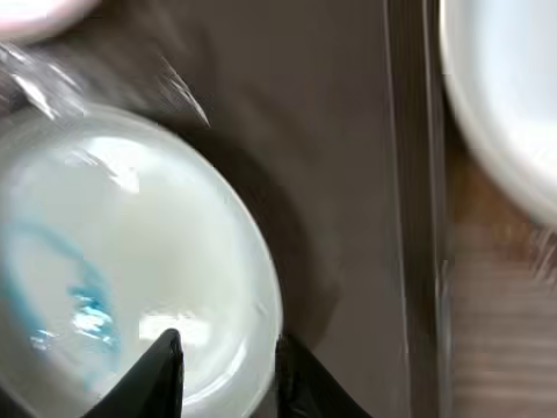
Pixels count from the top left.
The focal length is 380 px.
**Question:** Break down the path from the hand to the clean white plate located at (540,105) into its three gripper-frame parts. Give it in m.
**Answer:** 0.102 right, then 0.051 up, then 0.054 forward

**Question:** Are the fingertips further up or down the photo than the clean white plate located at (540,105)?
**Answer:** down

